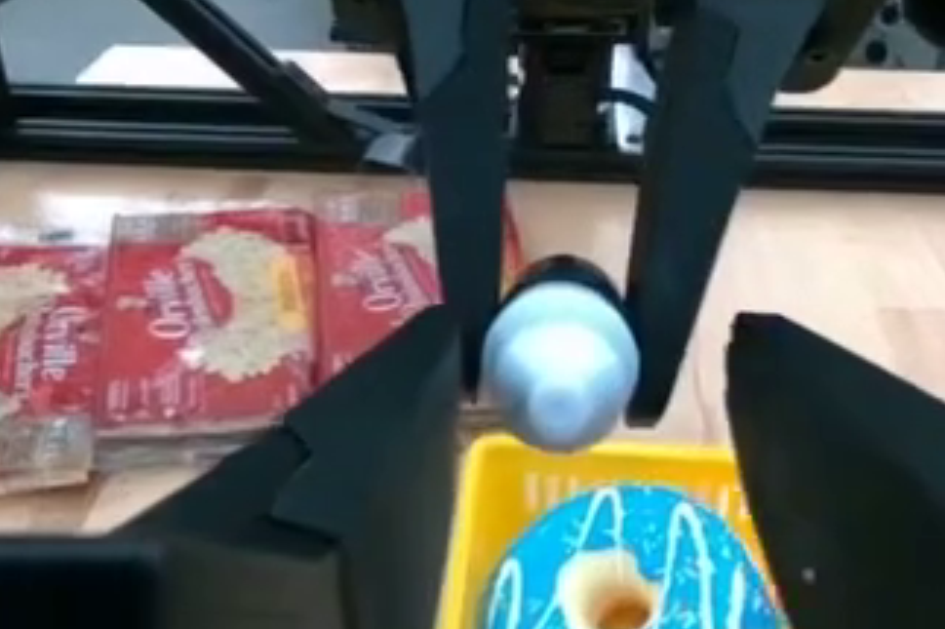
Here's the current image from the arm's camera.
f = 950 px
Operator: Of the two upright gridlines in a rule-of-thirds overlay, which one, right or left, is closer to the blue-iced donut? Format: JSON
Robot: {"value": "right"}
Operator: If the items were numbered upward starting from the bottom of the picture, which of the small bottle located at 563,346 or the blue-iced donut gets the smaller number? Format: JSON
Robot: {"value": "the blue-iced donut"}
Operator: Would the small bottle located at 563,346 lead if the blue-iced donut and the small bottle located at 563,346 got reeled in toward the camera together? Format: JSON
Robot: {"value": "yes"}
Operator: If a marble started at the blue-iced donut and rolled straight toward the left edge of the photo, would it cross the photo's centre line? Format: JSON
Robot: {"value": "yes"}
